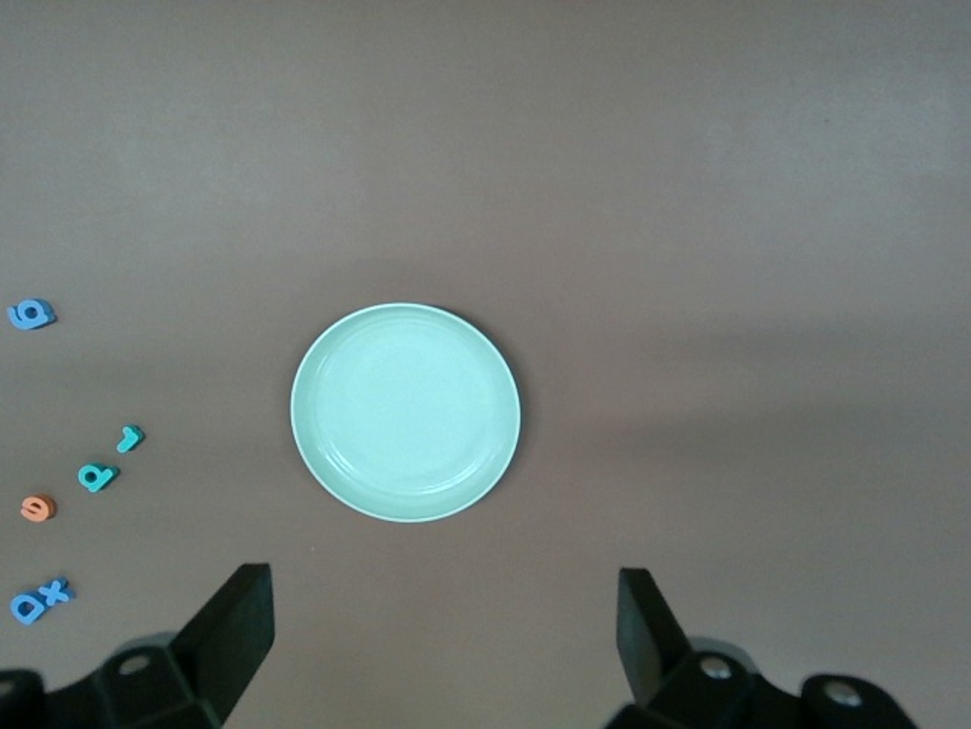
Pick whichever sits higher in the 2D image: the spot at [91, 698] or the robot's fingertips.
The robot's fingertips are higher in the 2D image.

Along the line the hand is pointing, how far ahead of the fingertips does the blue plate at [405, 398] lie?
0.364 meters ahead.

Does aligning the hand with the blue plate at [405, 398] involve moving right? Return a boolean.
False

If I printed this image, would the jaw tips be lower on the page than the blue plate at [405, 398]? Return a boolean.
True.

